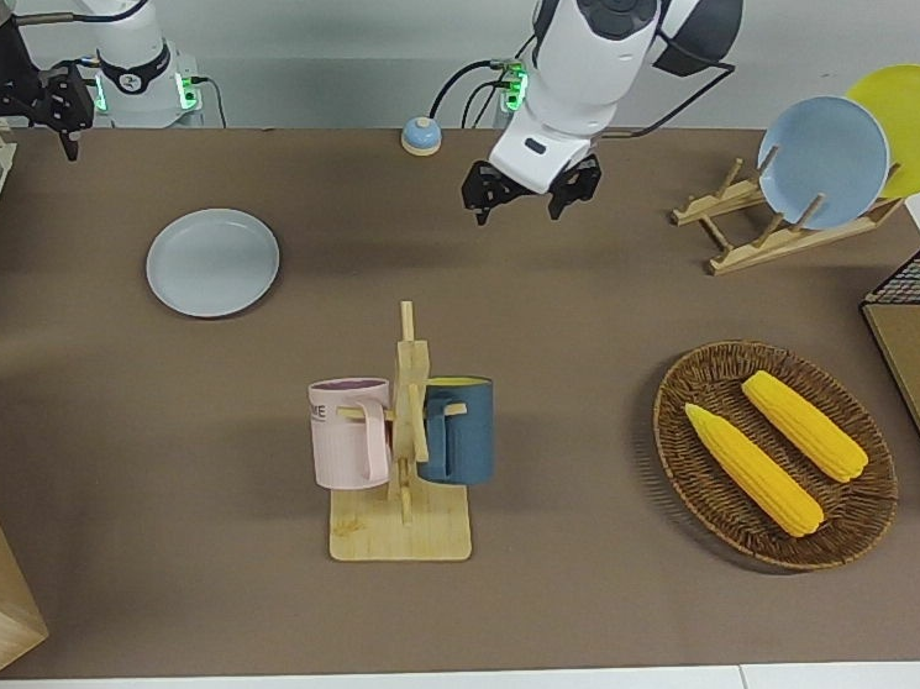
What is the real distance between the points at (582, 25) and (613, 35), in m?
0.026
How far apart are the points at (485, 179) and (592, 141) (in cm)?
12.8
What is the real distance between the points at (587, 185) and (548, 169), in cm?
16.3
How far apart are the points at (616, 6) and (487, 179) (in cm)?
24.9
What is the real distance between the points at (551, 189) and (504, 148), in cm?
14.0
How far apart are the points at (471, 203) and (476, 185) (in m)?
0.026
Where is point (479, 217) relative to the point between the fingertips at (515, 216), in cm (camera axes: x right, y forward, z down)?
-4.8, -2.3, 0.3
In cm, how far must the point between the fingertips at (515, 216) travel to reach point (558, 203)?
5.5
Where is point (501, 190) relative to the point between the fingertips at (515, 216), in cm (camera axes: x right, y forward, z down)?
-2.8, -6.1, -2.6
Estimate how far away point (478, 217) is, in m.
0.904
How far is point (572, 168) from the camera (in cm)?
79.0
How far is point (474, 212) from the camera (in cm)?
90.2
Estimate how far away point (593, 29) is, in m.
0.621
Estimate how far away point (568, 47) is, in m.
0.644
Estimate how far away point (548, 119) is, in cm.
71.4
